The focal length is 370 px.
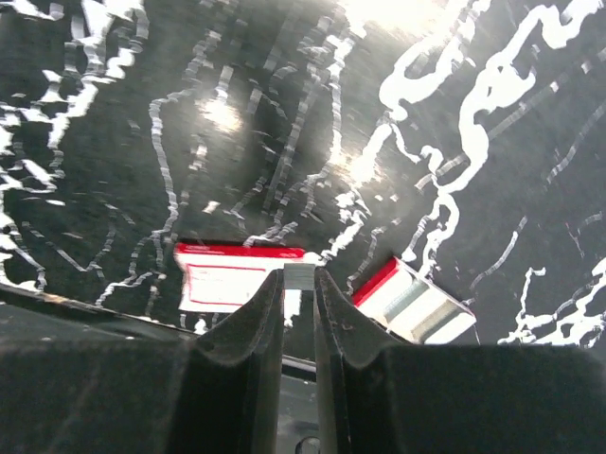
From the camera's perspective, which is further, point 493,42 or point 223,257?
point 223,257

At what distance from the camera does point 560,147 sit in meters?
0.187

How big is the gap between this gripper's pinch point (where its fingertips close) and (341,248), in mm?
66

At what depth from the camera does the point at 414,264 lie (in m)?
0.219

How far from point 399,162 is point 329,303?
10.4cm

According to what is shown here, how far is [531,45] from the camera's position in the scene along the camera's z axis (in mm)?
162

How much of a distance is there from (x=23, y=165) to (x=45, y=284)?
0.237ft

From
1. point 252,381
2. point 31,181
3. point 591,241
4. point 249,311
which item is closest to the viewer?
point 252,381

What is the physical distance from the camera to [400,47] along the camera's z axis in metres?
0.160

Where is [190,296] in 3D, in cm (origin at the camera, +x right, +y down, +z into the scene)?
(-6.3, 3.7, 20.8)

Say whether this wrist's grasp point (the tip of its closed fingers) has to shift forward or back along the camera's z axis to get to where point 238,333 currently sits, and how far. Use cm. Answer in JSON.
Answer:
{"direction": "back", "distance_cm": 6.4}

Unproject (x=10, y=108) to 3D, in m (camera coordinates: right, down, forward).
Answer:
(-0.130, -0.054, 0.163)

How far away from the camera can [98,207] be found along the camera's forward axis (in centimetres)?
18.9

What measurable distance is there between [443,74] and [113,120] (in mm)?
152

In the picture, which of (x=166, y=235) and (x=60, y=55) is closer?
(x=60, y=55)

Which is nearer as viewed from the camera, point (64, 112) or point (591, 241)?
point (64, 112)

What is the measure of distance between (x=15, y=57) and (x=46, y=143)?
0.120 feet

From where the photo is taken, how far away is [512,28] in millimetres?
159

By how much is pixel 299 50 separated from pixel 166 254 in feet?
0.416

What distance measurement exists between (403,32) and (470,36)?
0.097 feet

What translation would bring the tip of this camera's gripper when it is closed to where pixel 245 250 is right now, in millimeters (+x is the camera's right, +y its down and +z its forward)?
(-30, -9, 54)

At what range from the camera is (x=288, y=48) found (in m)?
0.158

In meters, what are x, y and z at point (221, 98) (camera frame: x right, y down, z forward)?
(-0.037, -0.059, 0.166)

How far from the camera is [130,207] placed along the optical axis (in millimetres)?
190

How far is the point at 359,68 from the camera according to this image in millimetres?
163

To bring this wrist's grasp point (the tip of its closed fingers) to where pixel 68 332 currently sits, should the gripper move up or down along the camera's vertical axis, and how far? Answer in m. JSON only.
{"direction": "down", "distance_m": 0.045}

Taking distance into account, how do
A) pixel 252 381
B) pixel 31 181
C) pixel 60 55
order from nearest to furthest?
pixel 252 381
pixel 60 55
pixel 31 181
